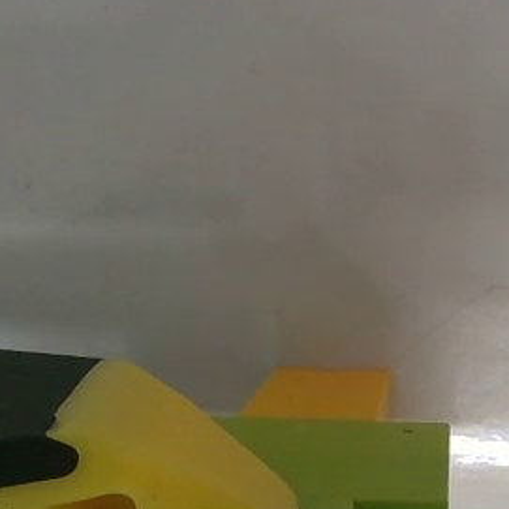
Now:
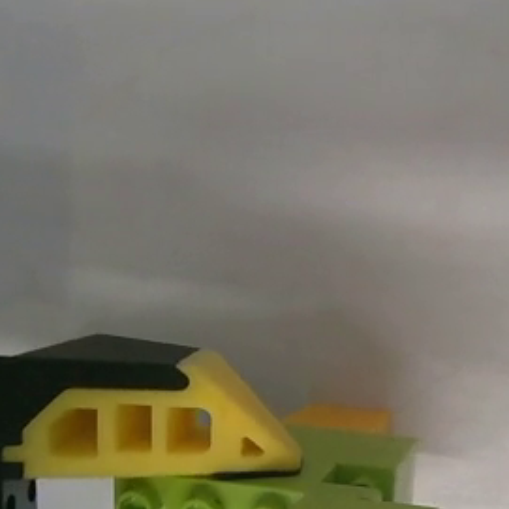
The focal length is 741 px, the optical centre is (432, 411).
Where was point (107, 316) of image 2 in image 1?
out of view
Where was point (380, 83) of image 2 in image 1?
out of view
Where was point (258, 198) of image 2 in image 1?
[173, 48]
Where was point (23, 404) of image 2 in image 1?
out of view
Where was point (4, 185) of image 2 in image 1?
out of view
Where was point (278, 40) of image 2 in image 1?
out of view
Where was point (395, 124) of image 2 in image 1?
out of view
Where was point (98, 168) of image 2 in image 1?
out of view
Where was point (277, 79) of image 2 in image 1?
out of view
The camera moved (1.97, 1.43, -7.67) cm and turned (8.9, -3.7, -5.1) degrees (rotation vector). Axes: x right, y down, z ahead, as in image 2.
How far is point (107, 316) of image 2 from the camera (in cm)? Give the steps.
Match in image 1: out of view, so can't triangulate
Estimated depth ≈ 28.3 cm
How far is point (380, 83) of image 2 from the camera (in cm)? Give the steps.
Match in image 1: out of view, so can't triangulate
Estimated depth ≈ 25.2 cm
